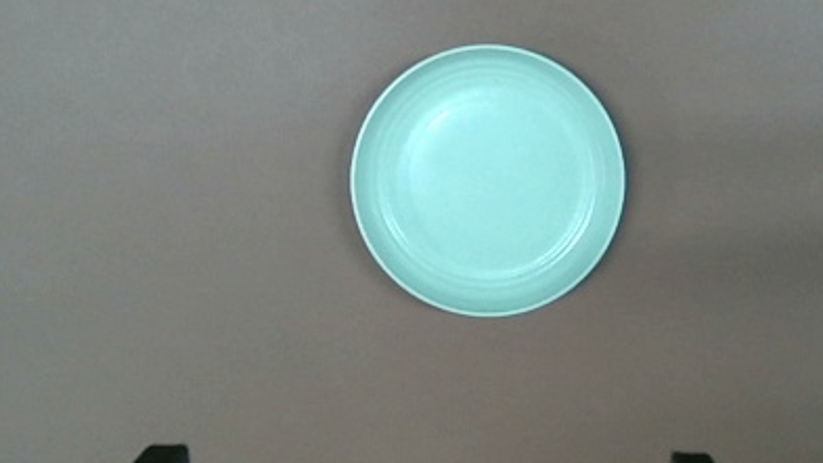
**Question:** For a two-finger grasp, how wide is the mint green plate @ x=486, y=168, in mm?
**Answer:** 199 millimeters

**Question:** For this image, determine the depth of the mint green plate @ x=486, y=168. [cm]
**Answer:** 61.1 centimeters

